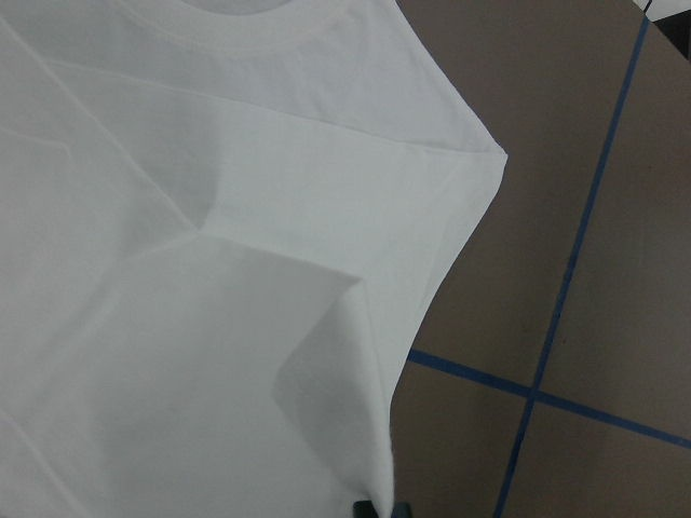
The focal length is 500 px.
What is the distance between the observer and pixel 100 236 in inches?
10.82

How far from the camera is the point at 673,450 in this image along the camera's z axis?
0.590 m

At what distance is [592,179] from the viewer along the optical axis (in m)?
0.482

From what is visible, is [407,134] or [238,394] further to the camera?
[407,134]

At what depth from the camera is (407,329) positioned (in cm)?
37.6

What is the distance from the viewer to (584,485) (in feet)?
1.674

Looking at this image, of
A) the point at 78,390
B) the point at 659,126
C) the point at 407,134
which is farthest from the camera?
the point at 659,126

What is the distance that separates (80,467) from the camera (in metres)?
0.275

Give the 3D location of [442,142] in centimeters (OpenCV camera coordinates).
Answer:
(7.4, -9.2, 38.8)

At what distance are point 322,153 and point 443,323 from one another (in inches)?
6.60

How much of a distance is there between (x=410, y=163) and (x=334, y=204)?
72 mm

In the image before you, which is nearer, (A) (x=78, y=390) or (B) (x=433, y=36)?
(A) (x=78, y=390)

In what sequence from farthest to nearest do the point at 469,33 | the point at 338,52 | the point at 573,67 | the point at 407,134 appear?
1. the point at 573,67
2. the point at 469,33
3. the point at 407,134
4. the point at 338,52

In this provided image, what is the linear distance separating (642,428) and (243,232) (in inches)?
19.89

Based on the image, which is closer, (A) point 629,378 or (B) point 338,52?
(B) point 338,52

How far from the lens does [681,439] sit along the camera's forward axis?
598 mm

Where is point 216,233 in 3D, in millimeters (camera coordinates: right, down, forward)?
(-79, -17, 306)

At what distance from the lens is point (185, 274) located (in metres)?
0.298

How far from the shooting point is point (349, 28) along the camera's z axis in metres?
0.341

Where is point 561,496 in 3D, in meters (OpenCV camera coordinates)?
(0.212, 0.231, 0.492)

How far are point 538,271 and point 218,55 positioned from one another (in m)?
0.322

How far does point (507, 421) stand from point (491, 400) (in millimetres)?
30

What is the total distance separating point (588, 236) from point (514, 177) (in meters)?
0.116
